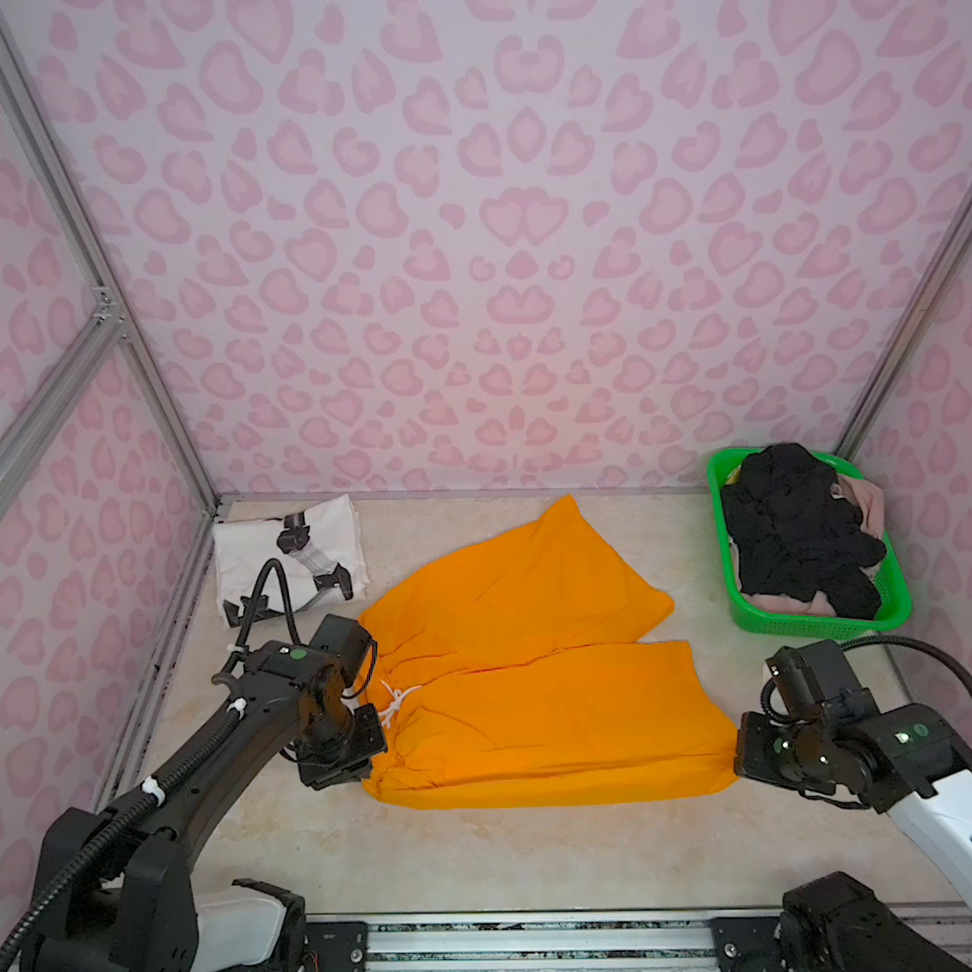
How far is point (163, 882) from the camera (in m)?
0.402
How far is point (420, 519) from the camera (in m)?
1.197
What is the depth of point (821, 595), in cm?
100.4
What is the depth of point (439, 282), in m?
0.954
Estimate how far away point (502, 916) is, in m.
0.780
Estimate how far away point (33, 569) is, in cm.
80.9
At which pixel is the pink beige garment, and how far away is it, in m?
(870, 499), 1.055 m
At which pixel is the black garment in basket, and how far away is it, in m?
(796, 538), 1.020 m
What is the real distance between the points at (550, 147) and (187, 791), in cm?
83.8
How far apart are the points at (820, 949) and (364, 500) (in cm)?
95.4
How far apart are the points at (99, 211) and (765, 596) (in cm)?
111.3
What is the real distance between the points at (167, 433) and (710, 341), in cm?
92.4
